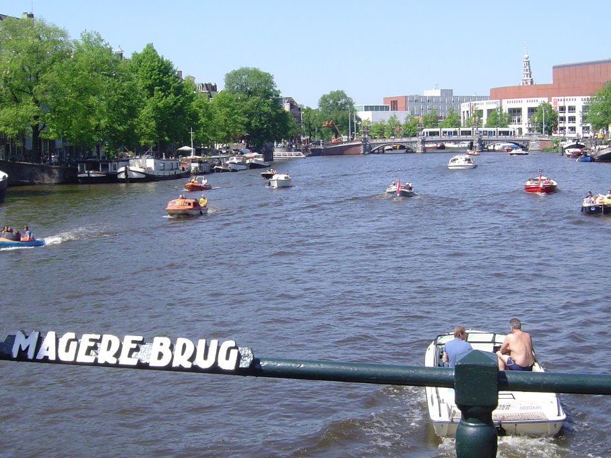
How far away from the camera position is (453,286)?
82.0ft

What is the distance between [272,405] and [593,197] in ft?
113

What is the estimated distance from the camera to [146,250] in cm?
3379

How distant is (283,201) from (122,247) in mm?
22350

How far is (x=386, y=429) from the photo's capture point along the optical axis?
1360 centimetres

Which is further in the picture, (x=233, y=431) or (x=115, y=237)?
(x=115, y=237)

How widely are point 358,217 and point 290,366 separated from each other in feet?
139

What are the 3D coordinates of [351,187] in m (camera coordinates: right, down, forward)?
(3.98, -3.60, 68.22)

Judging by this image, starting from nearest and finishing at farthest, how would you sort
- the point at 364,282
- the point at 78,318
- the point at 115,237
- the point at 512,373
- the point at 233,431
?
the point at 512,373
the point at 233,431
the point at 78,318
the point at 364,282
the point at 115,237

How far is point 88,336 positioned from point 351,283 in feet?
75.2

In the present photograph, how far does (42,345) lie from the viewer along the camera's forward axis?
3.00 meters

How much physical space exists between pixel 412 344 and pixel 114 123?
63677 millimetres

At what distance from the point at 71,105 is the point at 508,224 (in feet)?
129

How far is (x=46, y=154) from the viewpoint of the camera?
77565 millimetres

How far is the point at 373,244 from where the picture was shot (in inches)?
1368

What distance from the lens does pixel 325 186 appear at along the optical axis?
229ft

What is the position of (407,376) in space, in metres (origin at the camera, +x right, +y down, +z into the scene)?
(0.37, 0.53, 2.84)

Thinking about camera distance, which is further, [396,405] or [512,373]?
[396,405]

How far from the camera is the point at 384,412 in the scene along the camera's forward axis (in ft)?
47.2

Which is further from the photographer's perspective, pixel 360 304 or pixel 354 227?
pixel 354 227

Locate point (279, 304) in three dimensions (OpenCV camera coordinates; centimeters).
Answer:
(-75, 219, 2289)

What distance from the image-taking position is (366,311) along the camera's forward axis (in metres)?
21.7

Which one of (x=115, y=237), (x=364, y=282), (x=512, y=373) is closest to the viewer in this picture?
(x=512, y=373)
